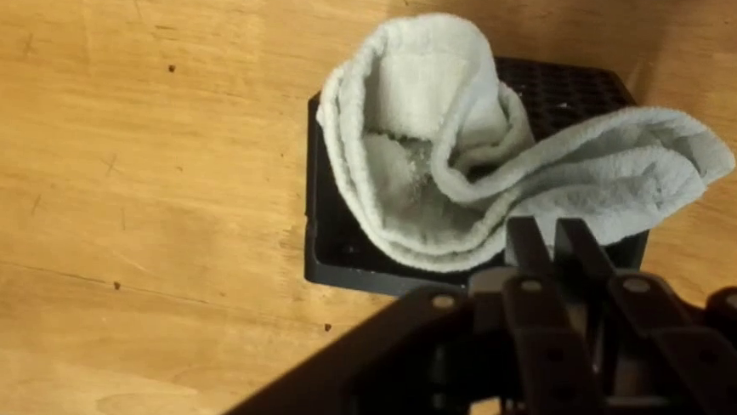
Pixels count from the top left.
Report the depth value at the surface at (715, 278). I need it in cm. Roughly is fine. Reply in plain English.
I'd estimate 37 cm.
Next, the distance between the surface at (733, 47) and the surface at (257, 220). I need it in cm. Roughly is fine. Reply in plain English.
My estimate is 30 cm.
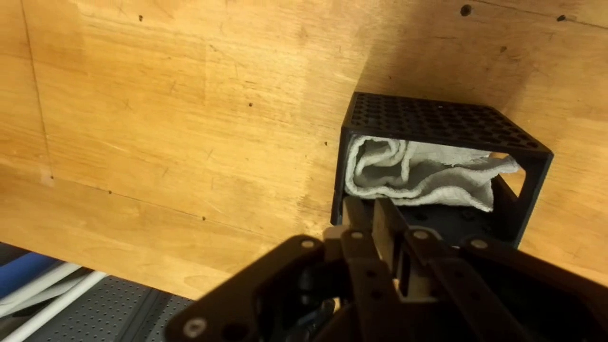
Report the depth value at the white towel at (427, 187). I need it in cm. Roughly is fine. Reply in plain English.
I'd estimate 27 cm.
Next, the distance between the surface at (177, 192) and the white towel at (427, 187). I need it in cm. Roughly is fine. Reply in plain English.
My estimate is 32 cm.
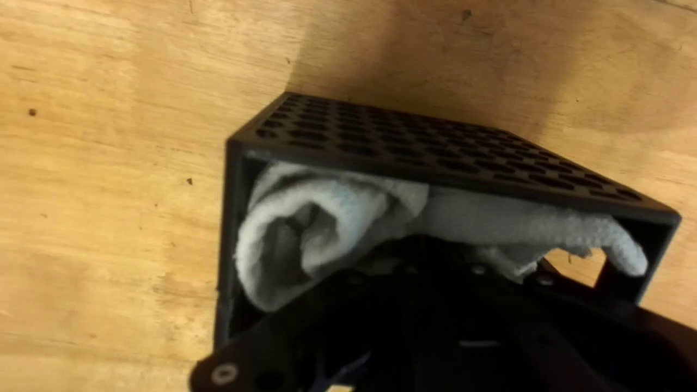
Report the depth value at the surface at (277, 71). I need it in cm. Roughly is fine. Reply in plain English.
I'd estimate 23 cm.
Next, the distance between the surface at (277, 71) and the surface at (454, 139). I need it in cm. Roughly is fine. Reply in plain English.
My estimate is 11 cm.
